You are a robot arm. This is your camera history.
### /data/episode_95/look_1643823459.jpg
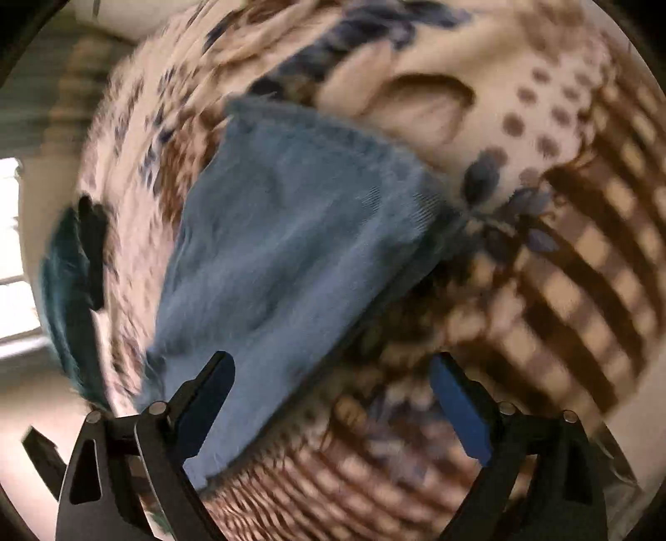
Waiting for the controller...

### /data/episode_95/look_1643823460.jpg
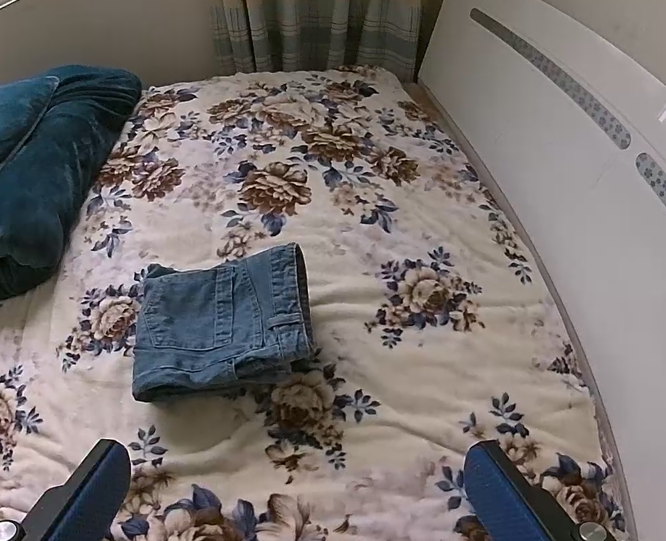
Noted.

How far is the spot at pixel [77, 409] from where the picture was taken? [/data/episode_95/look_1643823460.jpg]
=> 577 millimeters
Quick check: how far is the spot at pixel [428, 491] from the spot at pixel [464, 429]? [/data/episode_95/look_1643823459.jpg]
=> 96 millimeters
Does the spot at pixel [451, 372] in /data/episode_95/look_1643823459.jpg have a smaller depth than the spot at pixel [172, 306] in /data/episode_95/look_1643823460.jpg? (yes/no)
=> yes
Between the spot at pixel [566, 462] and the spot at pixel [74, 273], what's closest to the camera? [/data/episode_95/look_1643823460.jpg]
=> the spot at pixel [566, 462]
